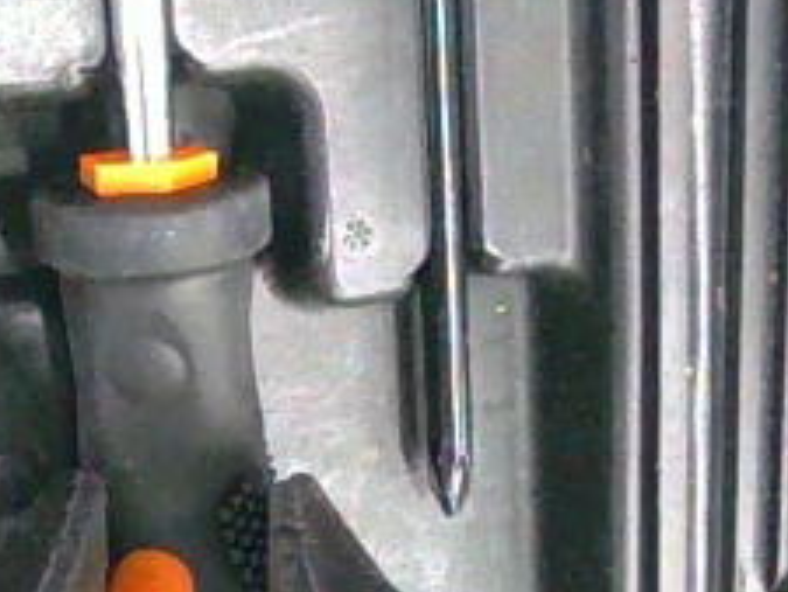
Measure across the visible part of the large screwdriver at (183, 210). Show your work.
Real span ≈ 2.3 cm
Opposite edges: (35, 228), (268, 200)
Span in pixels = √((268 - 35)² + (228 - 200)²) = 235 px
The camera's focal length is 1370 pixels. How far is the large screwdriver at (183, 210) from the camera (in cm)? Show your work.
Distance from the camera = focal length × real span / span in pixels = 1370 × 2.3 / 235 = 13.4 cm
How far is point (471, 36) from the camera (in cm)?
14.5
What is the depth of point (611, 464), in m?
0.16
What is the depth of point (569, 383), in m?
0.17
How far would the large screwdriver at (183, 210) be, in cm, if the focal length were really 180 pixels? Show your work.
Distance from the camera = focal length × real span / span in pixels = 180 × 2.3 / 235 = 1.8 cm
